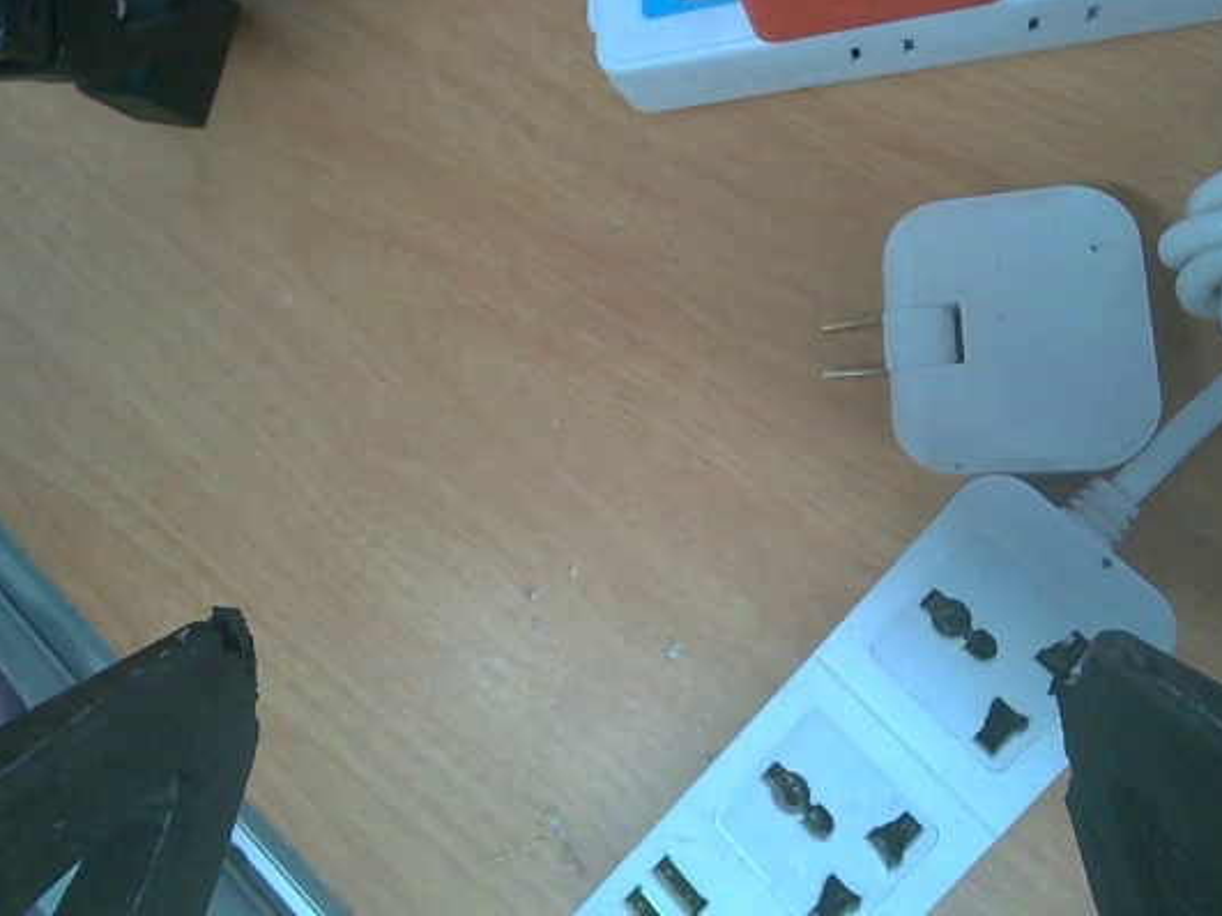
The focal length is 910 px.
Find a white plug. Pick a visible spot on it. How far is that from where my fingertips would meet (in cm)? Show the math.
Where the fingertips would meet: pixel (659, 678), depth ≈ 9.5 cm
White plug: pixel (1016, 323), depth ≈ 20.3 cm
Ahead = object depth − fingertip depth = 20.3 − 9.5 = 10.8 cm
Right of the fingertips ≈ 8.1 cm
Down from the fingertips ≈ -4.1 cm
Total distance = √(ahead² + right² + down²) = √(10.8² + 8.1² + (-4.1)²) = 14.1 cm
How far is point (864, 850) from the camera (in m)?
0.180
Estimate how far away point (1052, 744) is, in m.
0.172
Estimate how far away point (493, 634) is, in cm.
24.6
